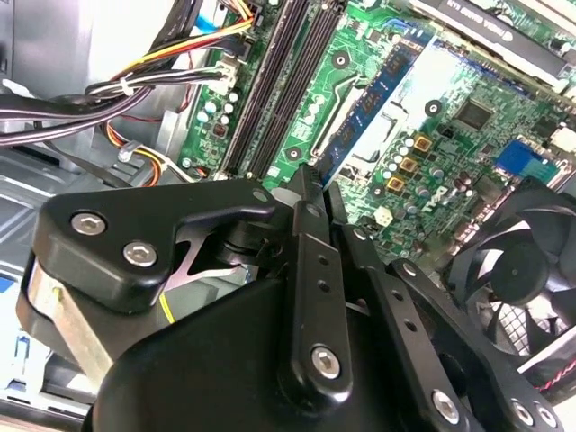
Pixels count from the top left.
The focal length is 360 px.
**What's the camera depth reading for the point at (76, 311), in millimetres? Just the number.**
70

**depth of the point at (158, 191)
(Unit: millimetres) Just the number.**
96

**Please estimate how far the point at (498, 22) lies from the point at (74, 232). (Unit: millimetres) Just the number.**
193

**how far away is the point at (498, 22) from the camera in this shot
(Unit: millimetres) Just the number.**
164

